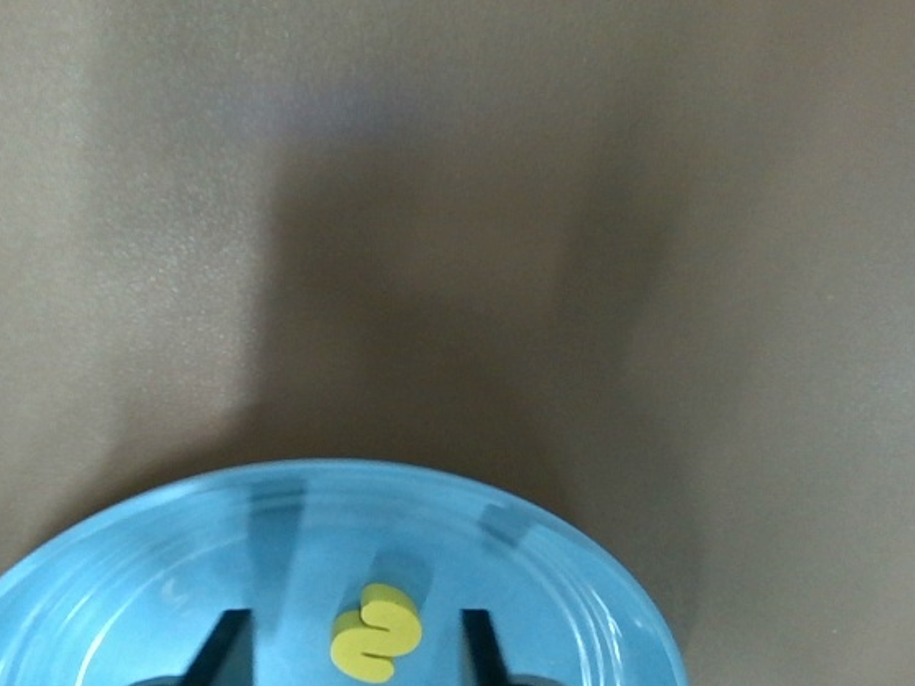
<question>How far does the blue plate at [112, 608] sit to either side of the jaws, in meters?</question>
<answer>left by 0.058</answer>
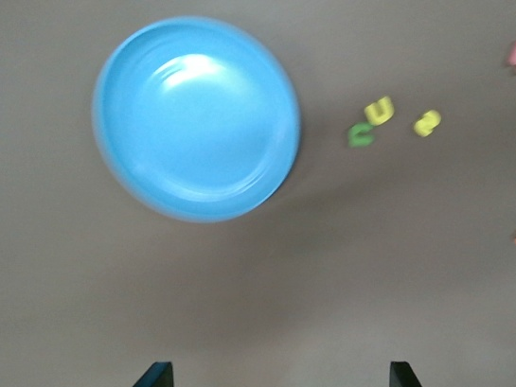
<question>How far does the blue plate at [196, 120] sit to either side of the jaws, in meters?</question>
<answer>left by 0.104</answer>
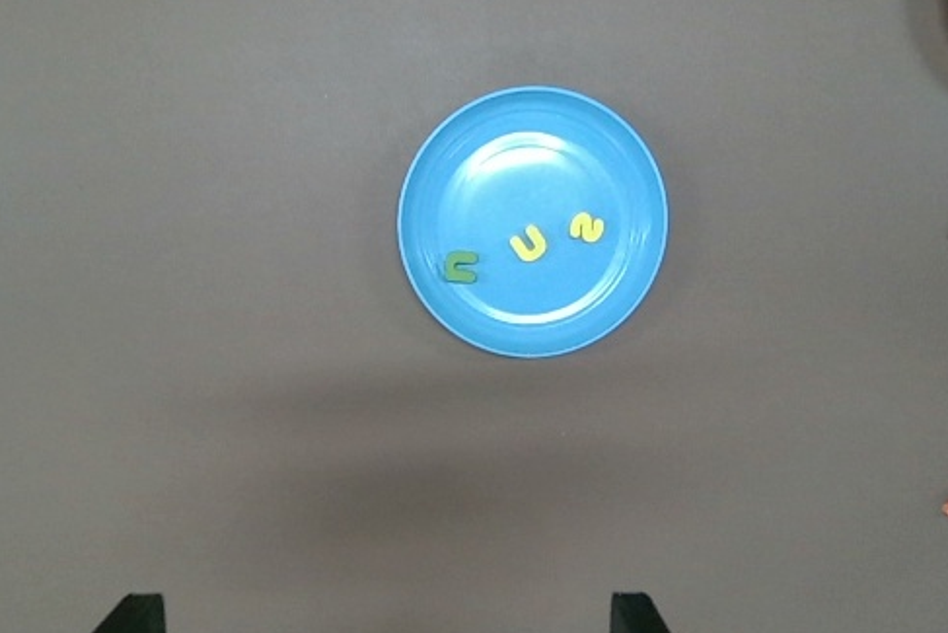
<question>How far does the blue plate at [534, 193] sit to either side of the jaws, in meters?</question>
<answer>right by 0.081</answer>
